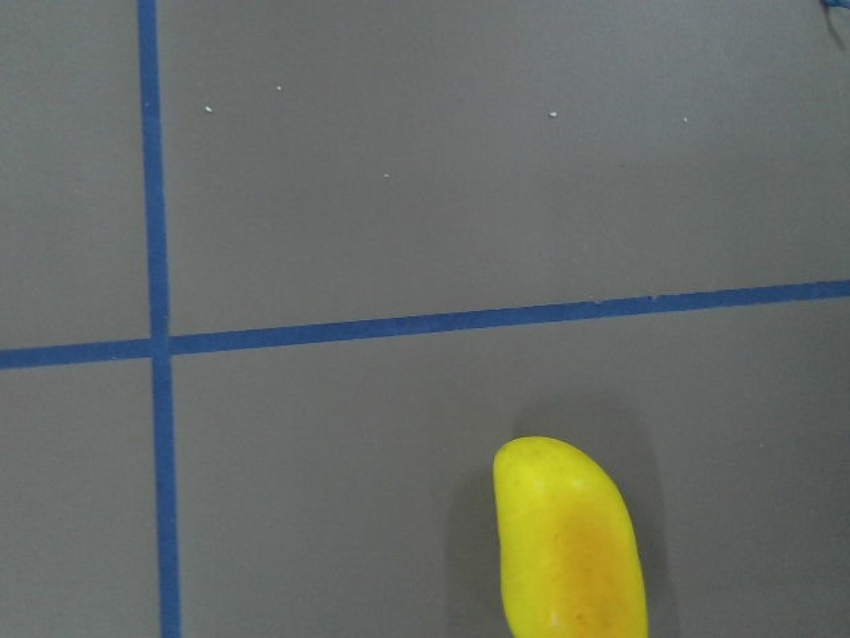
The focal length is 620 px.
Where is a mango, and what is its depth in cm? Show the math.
Pixel: (571, 564)
Opposite edges: (499, 543), (633, 533)
Size in pixels = √((633 - 499)² + (543 - 533)²) = 134 px
Actual size ≈ 6.3 cm
Distance from the camera = focal length · actual size / size in pixels = 620 · 6.3 / 134 = 29.1 cm
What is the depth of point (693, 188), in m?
0.362
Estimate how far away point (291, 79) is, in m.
0.345
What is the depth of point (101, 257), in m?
0.326
